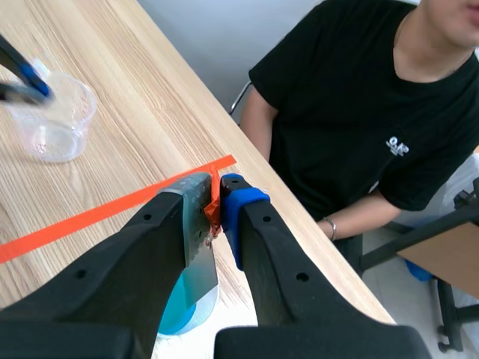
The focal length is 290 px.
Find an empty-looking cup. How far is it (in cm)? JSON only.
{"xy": [52, 130], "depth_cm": 32.8}
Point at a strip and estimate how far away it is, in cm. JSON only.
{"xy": [20, 246], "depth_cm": 32.5}
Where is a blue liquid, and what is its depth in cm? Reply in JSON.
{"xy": [177, 315], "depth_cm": 33.5}
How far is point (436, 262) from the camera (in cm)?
115.0
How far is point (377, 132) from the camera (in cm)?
61.0
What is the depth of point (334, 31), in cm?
57.8
